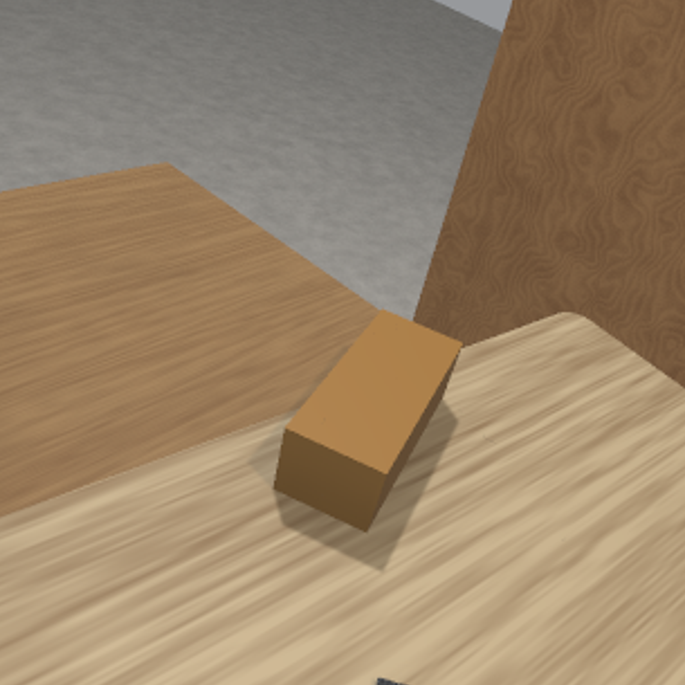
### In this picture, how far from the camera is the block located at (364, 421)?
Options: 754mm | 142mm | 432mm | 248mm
248mm

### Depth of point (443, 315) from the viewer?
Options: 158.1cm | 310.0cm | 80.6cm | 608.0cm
80.6cm

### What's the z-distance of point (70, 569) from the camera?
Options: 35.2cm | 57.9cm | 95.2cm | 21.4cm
21.4cm

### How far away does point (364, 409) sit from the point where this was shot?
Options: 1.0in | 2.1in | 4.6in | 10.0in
10.0in

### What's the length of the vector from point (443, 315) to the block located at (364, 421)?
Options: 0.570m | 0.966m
0.570m

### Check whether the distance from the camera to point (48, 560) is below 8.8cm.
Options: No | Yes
No

